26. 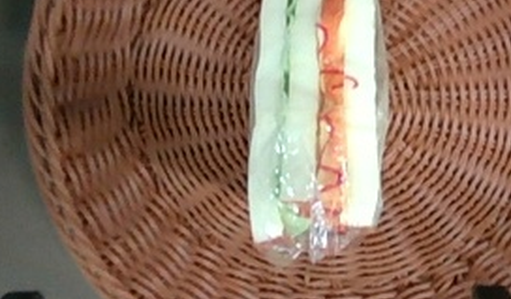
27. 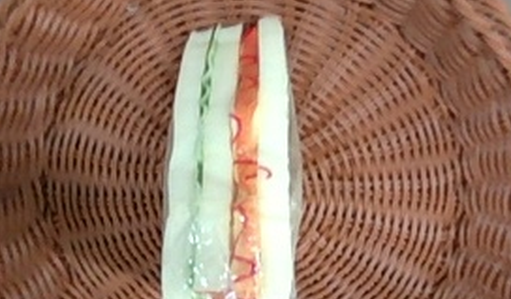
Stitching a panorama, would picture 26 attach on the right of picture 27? no
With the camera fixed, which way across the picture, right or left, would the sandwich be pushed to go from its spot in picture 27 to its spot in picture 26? right
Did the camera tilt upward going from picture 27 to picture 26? no
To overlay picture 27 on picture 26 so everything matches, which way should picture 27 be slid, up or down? up
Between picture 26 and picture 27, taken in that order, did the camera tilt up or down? up
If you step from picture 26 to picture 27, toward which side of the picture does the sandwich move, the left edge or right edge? left edge
